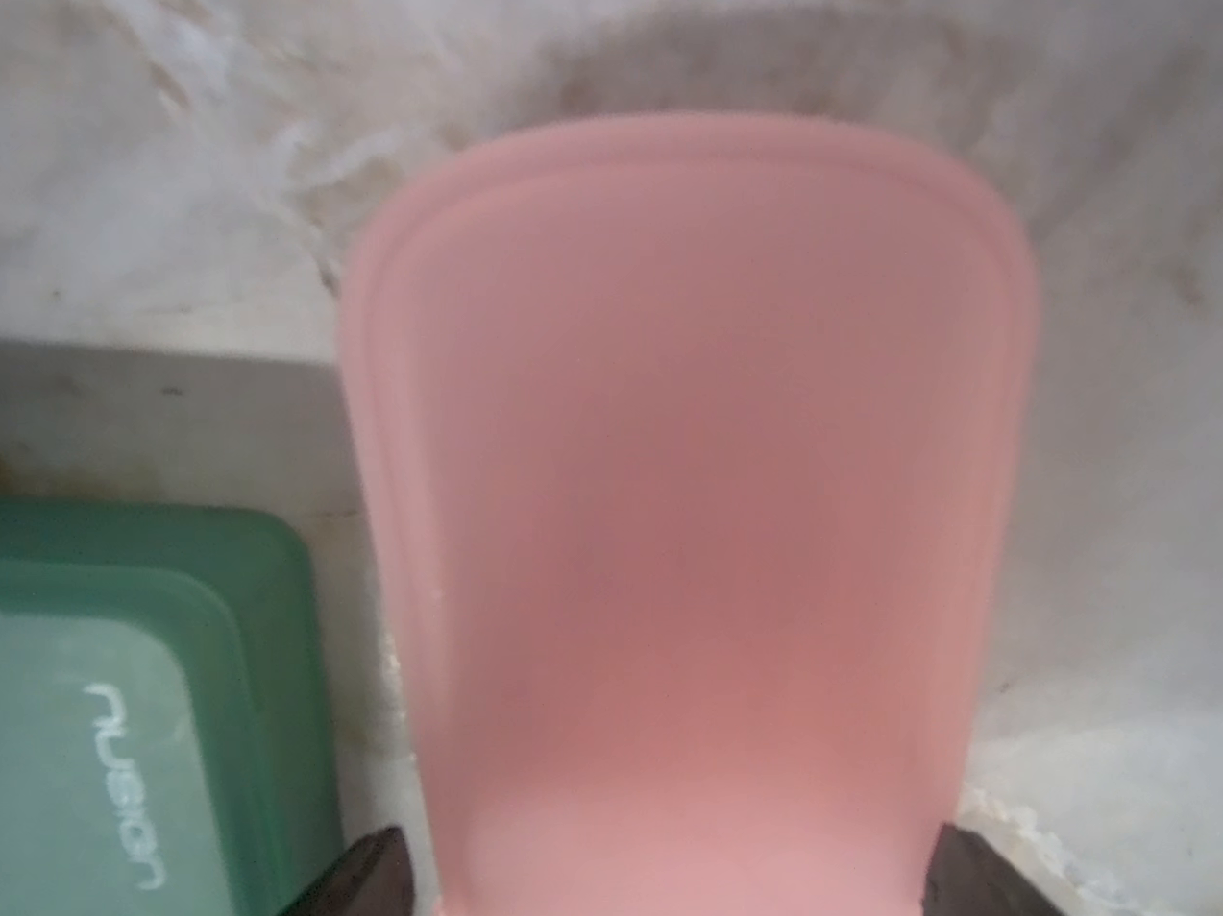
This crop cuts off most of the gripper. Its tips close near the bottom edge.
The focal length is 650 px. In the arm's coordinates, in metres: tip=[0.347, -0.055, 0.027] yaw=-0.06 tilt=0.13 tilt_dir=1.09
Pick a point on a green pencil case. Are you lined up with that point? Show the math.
Green pencil case: at (14, 725)
Where the gripper would land: (670, 782)
Error right in the picture ≈ -0.073 m
Error up in the picture ≈ 0.034 m
Picture right, in the arm's axes = (cos(yaw), sin(yaw)) = (cos(-0.06), sin(-0.06)) = (0.998, -0.060)
Picture up, in the arm's axes = (-sin(yaw), cos(yaw)) = (0.060, 0.998)
Move = error right · picture right + error up · picture up = -0.073 · (0.998, -0.060) + 0.034 · (0.060, 0.998) = (-0.071, 0.038) m
New position = tip + move = (0.347, -0.055) + (-0.071, 0.038) = (0.276, -0.017) m
Length of the move = √((-0.071)² + 0.038²) = 0.081 m
Lined up (within 0.02 m)? 0.081 ≥ 0.02, so no
